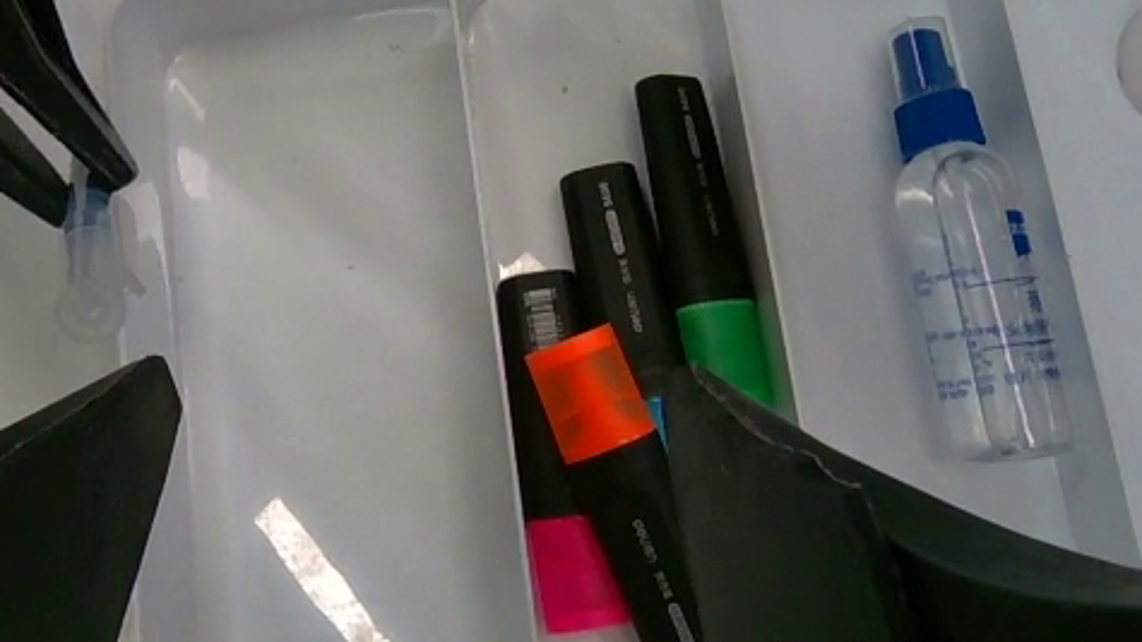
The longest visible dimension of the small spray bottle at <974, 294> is 0.13 metres.
